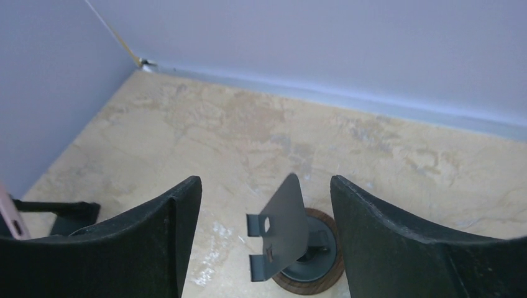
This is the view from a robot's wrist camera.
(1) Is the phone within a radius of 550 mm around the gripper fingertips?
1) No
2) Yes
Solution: 2)
